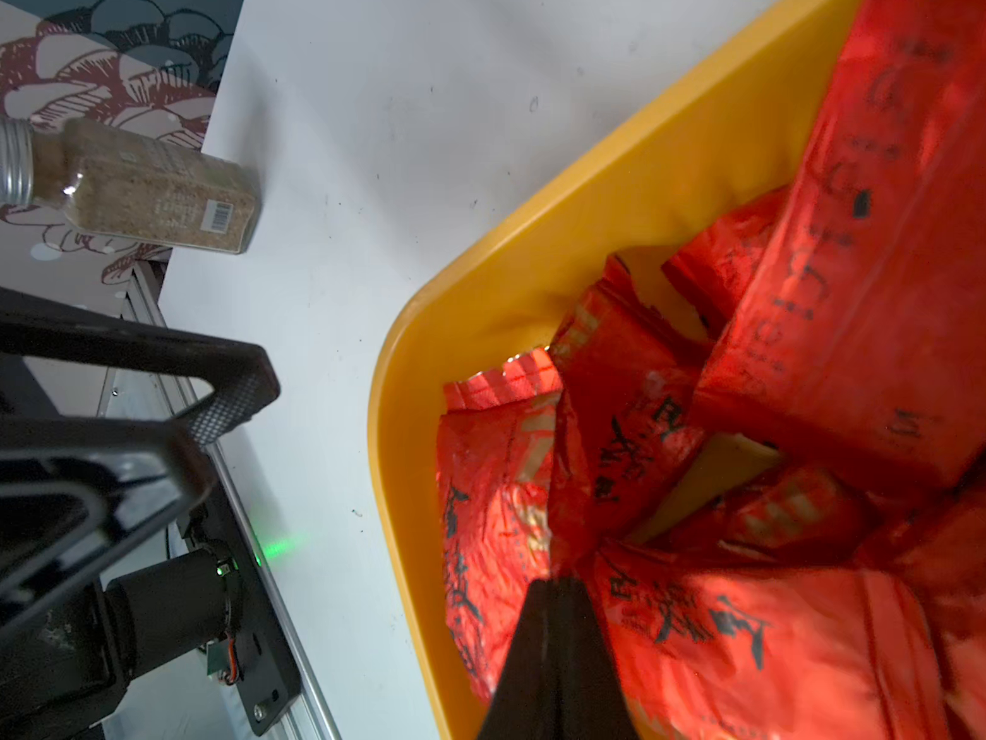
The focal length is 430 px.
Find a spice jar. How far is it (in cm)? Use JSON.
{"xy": [127, 185], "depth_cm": 24.5}
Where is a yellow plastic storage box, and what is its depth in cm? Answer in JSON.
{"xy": [708, 148], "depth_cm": 9.9}
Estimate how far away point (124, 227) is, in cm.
25.7
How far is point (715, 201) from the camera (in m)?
0.119
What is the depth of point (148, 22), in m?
0.328
